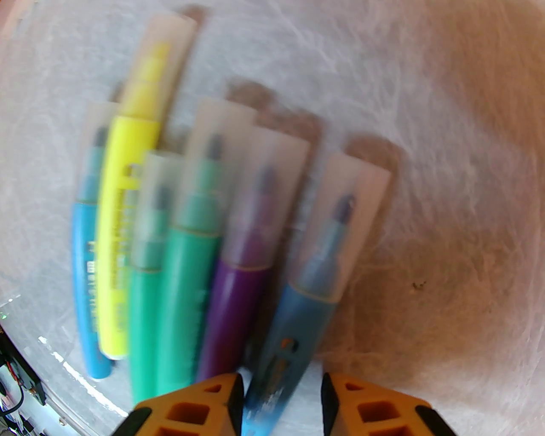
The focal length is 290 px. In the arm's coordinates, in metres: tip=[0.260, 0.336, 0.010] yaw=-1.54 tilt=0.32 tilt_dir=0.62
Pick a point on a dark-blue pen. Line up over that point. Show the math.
Dark-blue pen: at (293, 324)
Where the gripper would land: (281, 376)
Offset right in the image ≈ 0.005 m
Offset up in the image ≈ 0.027 m
Image right, in the arm's axes = (cos(yaw), sin(yaw)) = (cos(-1.54), sin(-1.54)) = (0.031, -1.000)
Image up, in the arm's axes = (-sin(yaw), cos(yaw)) = (1.000, 0.031)
Move = offset right * image right + offset up * image up = 0.005 * (0.031, -1.000) + 0.027 * (1.000, 0.031) = (0.027, -0.004) m
New position = tip + move = (0.260, 0.336) + (0.027, -0.004) = (0.287, 0.332) m
Length of the move = sqrt(0.027^2 + (-0.004)^2) = 0.027 m
Lined up before moving (within 0.02 m)? 0.027 >= 0.02, so no
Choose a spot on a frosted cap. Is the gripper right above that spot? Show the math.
Frosted cap: at (340, 226)
Where the gripper would land: (281, 376)
Offset right in the image ≈ 0.017 m
Offset up in the image ≈ 0.054 m
Image right, in the arm's axes = (cos(yaw), sin(yaw)) = (cos(-1.54), sin(-1.54)) = (0.031, -1.000)
Image up, in the arm's axes = (-sin(yaw), cos(yaw)) = (1.000, 0.031)
Move = offset right * image right + offset up * image up = 0.017 * (0.031, -1.000) + 0.054 * (1.000, 0.031) = (0.055, -0.015) m
New position = tip + move = (0.260, 0.336) + (0.055, -0.015) = (0.315, 0.321) m
Length of the move = sqrt(0.055^2 + (-0.015)^2) = 0.057 m
Lined up (within 0.02 m)? 0.057 >= 0.02, so no
